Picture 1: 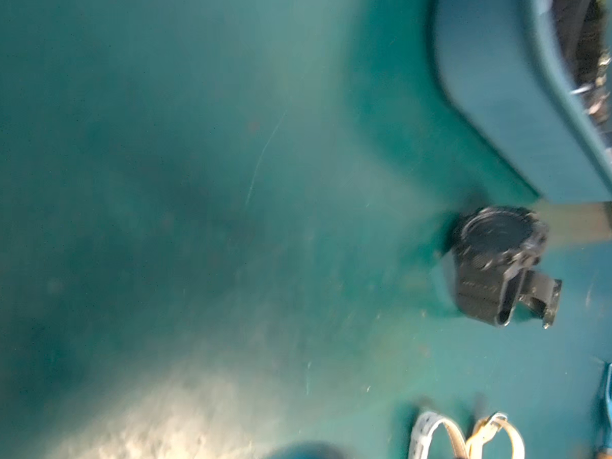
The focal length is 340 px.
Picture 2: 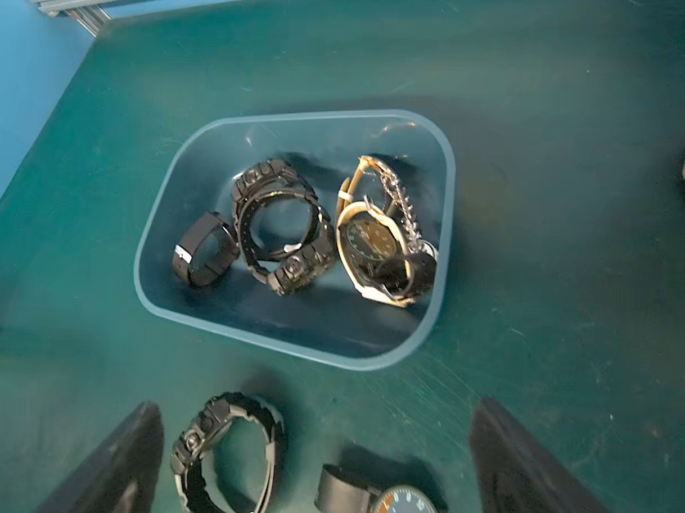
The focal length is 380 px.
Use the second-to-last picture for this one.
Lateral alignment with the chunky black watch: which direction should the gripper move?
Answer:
Right.
